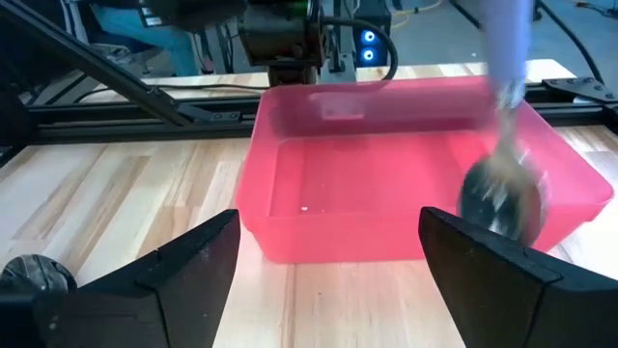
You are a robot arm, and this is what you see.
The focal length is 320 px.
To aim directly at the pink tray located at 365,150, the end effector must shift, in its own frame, down.
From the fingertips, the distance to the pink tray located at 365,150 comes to 255mm.
